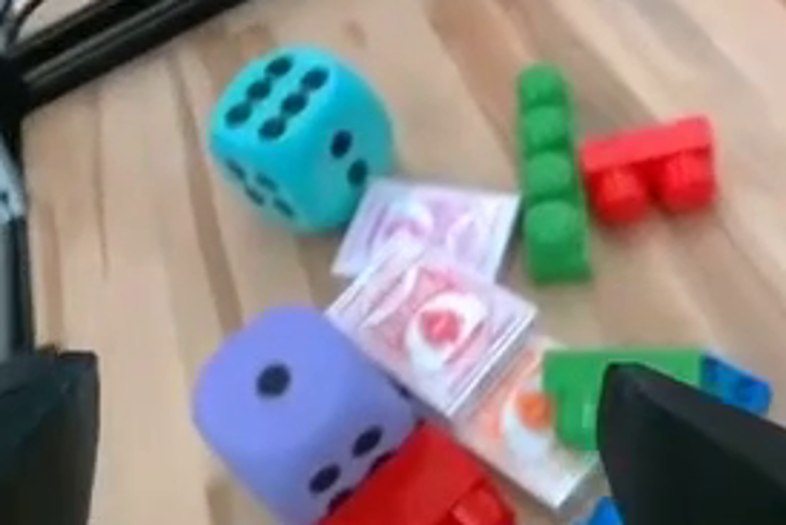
### Reading the image line by line, starting at the top like a page of text, which of the green brick at (555, 228) or the teal die at (299, 142) comes later?
the green brick

### If the robot finishes with the green brick at (555, 228) and moves on to the teal die at (299, 142), is its sideways motion in the image to the left or right?
left

### Suppose a hand passes sideways just in front of the lens, blocking the teal die at (299, 142) later than the green brick at (555, 228). From which side, right or left, did it enter?
right

### Reading the image line by line, starting at the top like a page of text, which of the teal die at (299, 142) or the green brick at (555, 228) comes earlier?
the teal die

